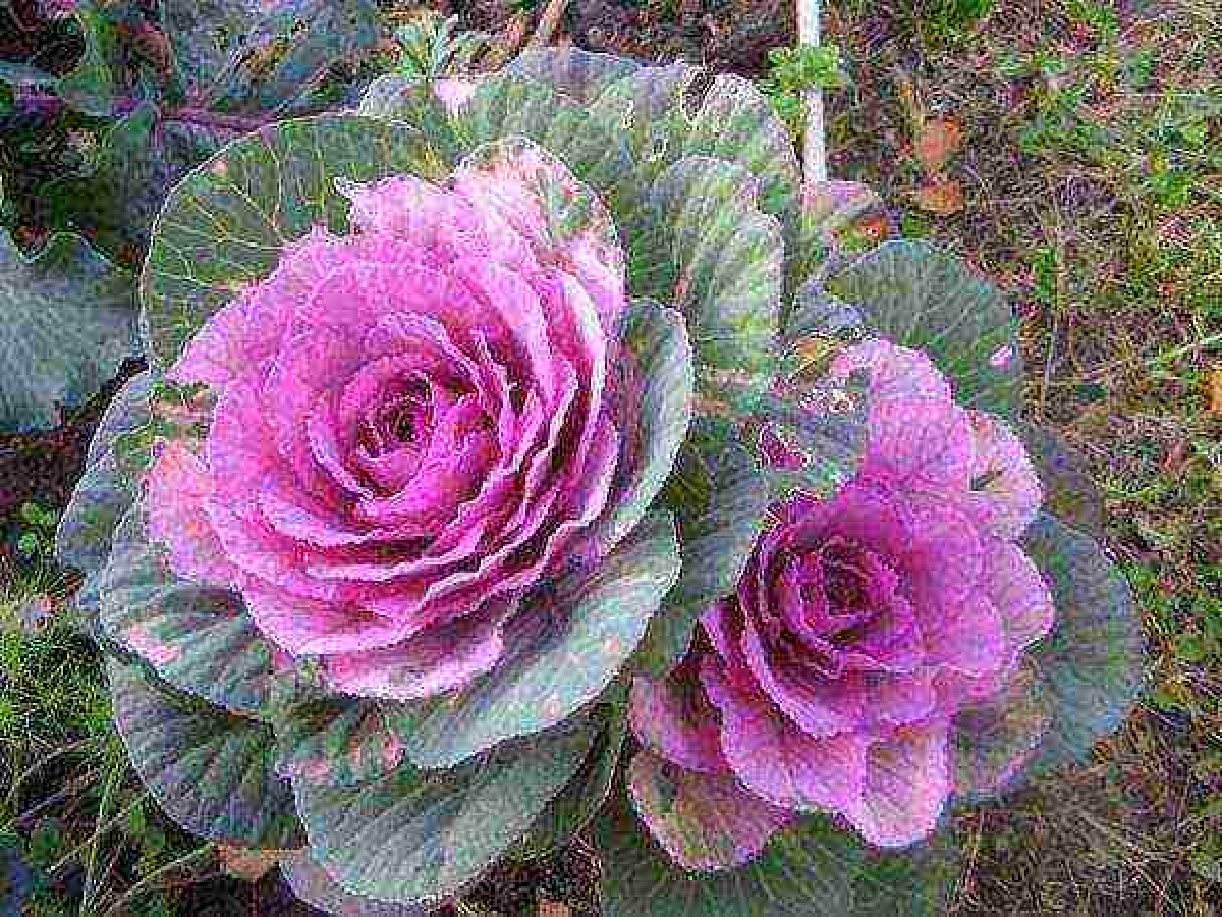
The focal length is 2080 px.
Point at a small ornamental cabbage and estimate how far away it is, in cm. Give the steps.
Location: (410, 430)
Opposite edges: (271, 642), (569, 178)
Size in the image = √((569 - 271)² + (642 - 178)²) = 551 px
True size ≈ 20.6 cm
Depth = focal length · true size / size in the image = 2080 · 20.6 / 551 = 77.8 cm
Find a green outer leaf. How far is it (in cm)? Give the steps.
Location: (259, 212)
Opposite edges: (141, 314), (381, 121)
Size in the image = √((381 - 141)² + (314 - 121)²) = 308 px
True size ≈ 12.6 cm
Depth = focal length · true size / size in the image = 2080 · 12.6 / 308 = 85.1 cm
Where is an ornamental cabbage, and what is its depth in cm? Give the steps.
Location: (856, 626)
Opposite edges: (709, 867), (986, 414)
Size in the image = √((986 - 709)² + (867 - 414)²) = 531 px
True size ≈ 22.2 cm
Depth = focal length · true size / size in the image = 2080 · 22.2 / 531 = 87.0 cm
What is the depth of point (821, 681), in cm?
86.9
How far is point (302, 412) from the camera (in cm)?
78.0
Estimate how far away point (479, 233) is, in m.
0.793
